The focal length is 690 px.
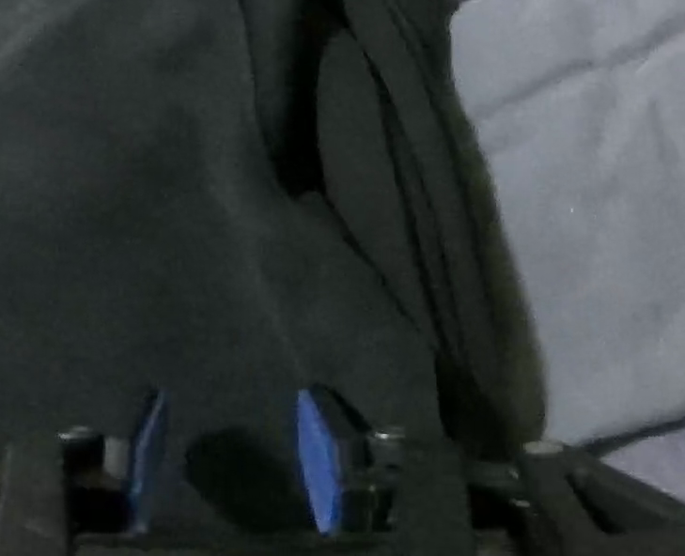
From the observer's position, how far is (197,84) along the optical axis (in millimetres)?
204

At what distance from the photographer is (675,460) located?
163 mm

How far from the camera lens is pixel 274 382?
6.35 inches

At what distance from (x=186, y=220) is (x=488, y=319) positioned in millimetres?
90

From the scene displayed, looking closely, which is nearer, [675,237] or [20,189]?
[675,237]

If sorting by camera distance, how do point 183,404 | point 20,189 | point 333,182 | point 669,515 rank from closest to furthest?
point 669,515 < point 183,404 < point 333,182 < point 20,189

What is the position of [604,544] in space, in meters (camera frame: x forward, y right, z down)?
(0.068, 0.029, 0.029)

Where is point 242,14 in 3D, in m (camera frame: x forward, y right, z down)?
(0.201, -0.029, -0.080)

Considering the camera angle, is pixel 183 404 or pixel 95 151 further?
pixel 95 151

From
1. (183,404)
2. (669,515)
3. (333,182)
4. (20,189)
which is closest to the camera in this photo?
(669,515)

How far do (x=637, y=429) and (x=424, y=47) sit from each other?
14.1 centimetres

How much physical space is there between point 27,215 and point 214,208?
69 mm

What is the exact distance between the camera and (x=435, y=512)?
0.253 ft

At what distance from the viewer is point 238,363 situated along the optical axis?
6.52 inches

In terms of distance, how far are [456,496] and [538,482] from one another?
0.46 inches

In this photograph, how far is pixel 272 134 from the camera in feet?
0.621

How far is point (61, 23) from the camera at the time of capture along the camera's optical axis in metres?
0.245

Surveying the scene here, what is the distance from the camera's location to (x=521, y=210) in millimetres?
196

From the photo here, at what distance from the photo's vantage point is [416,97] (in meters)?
0.197

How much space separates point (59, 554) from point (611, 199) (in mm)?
168

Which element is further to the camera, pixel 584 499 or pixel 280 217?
pixel 280 217

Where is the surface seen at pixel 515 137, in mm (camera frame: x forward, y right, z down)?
(207, 54, -42)

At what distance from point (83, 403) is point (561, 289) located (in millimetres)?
130
